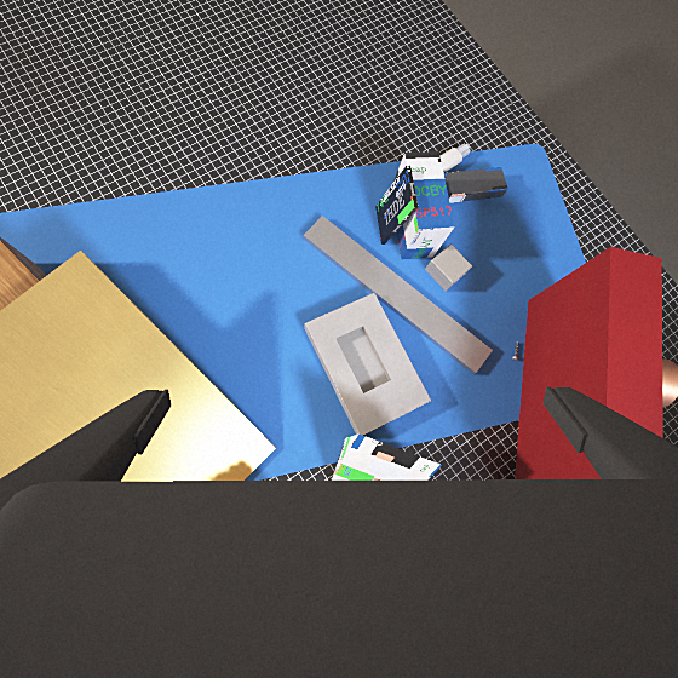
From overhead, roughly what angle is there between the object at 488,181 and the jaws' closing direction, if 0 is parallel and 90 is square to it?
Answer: about 10 deg
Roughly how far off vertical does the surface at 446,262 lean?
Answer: about 90 deg
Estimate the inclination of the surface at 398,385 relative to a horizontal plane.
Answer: about 0 deg
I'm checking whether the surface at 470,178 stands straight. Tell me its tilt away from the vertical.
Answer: about 90 deg
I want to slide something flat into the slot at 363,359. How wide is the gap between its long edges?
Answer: about 3.0 centimeters
